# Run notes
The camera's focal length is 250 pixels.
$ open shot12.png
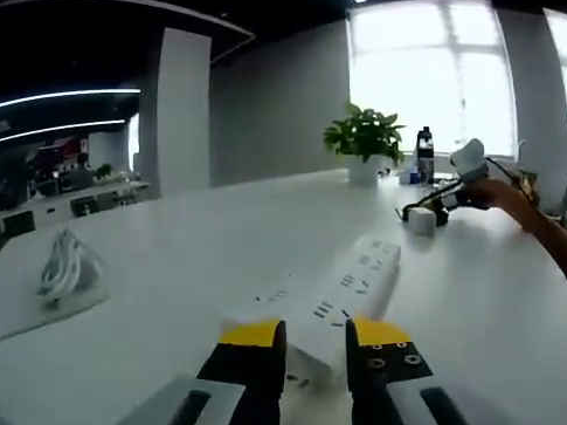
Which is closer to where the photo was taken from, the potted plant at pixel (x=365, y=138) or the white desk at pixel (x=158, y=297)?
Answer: white desk
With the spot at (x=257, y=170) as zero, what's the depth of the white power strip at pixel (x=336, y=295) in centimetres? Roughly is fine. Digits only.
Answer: -314
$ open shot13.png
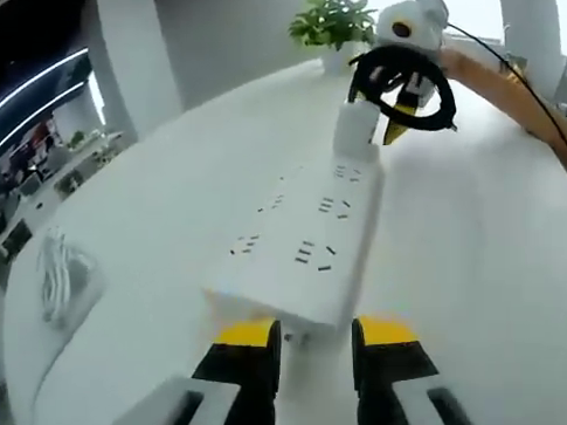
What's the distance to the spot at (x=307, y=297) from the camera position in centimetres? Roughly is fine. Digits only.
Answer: 13
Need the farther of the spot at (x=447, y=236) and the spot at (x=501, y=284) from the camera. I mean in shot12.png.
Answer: spot at (x=447, y=236)
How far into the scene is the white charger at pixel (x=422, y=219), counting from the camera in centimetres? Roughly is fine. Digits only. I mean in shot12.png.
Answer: 36
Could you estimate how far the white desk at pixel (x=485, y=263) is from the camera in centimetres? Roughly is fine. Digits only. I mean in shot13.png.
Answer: 13
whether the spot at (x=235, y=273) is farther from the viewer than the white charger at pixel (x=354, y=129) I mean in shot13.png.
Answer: No.
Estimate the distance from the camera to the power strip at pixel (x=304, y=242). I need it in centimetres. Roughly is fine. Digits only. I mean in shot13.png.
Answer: 16
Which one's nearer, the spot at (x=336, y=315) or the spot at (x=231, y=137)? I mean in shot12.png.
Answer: spot at (x=336, y=315)
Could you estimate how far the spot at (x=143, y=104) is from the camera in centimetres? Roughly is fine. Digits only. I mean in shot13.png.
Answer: 218
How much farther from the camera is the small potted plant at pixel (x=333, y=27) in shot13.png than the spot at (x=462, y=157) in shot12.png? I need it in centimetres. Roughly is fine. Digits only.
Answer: 34
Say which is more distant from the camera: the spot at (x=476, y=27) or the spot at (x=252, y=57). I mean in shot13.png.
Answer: spot at (x=252, y=57)
